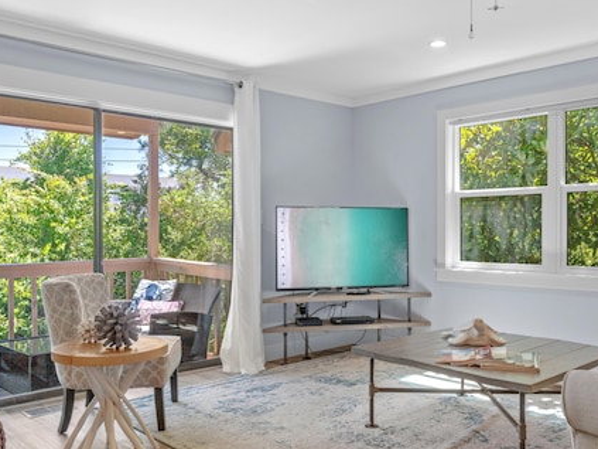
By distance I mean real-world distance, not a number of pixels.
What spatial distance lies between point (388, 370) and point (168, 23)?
3.02 m

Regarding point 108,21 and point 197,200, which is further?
point 197,200

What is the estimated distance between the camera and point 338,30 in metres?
3.84

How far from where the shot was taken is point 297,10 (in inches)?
138

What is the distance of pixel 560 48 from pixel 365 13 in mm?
1644

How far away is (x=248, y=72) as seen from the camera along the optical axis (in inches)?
194

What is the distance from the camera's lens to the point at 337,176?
228 inches

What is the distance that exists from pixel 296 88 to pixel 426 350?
3.03 metres

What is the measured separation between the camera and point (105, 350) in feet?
9.32

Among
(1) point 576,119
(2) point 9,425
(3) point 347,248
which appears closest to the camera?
(2) point 9,425

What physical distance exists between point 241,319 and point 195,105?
177 centimetres

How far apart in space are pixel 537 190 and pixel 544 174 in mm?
133

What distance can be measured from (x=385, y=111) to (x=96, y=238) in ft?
9.54

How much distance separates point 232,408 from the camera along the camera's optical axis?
3.75 meters

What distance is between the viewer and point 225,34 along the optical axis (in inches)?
157

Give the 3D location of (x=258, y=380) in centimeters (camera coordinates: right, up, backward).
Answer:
(-31, -121, -445)

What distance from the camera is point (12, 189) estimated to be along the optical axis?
13.1 ft

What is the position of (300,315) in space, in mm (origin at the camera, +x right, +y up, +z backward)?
(17, -825, -5222)

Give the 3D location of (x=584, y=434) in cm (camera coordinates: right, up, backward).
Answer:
(85, -62, -165)

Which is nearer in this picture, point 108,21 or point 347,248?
point 108,21

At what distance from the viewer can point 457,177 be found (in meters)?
5.10

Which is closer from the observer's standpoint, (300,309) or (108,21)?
(108,21)

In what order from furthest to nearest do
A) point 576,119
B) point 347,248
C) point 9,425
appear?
point 347,248, point 576,119, point 9,425
